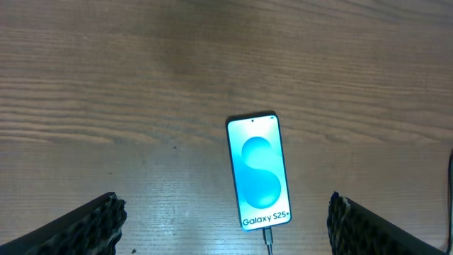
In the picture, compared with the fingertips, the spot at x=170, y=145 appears higher.
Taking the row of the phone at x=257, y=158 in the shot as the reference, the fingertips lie below it.
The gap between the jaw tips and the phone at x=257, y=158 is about 228 mm.
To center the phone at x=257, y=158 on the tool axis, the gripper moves 40 mm right and 106 mm down.
